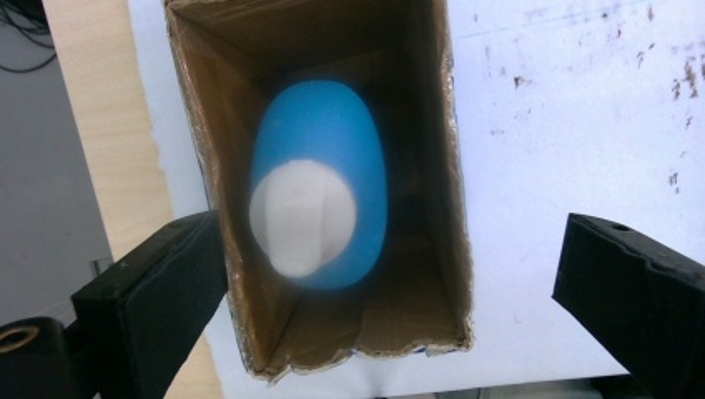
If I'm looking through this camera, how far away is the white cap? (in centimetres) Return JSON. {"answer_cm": 10.0}
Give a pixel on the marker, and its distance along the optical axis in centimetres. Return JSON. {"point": null, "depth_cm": null}
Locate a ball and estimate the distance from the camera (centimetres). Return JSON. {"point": null, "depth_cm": null}
